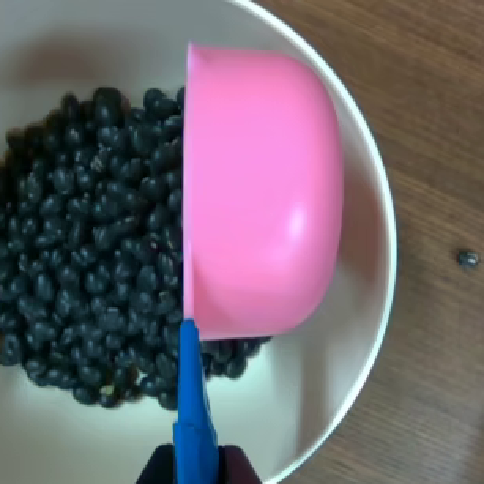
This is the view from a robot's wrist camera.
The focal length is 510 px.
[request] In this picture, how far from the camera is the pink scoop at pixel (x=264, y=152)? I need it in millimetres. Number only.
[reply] 116
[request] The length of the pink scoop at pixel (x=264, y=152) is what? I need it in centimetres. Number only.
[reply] 7.0
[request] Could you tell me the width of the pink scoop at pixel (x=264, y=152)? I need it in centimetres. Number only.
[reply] 3.7
